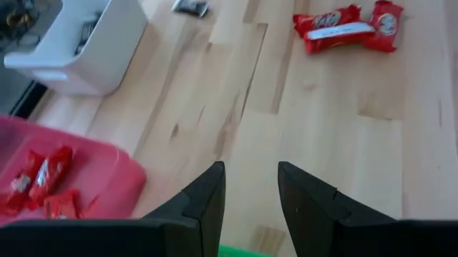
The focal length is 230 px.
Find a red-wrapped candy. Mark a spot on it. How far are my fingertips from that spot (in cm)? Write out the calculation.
Where the fingertips would meet: pixel (252, 171), depth ≈ 11.0 cm
Red-wrapped candy: pixel (308, 22), depth ≈ 30.4 cm
Ahead = object depth − fingertip depth = 30.4 − 11.0 = 19.4 cm
Right of the fingertips ≈ 9.2 cm
Down from the fingertips ≈ -16.2 cm
Total distance = √(ahead² + right² + down²) = √(19.4² + 9.2² + (-16.2)²) = 26.9 cm
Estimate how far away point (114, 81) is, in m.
0.354
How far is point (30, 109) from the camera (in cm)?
38.6
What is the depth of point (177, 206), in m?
0.064
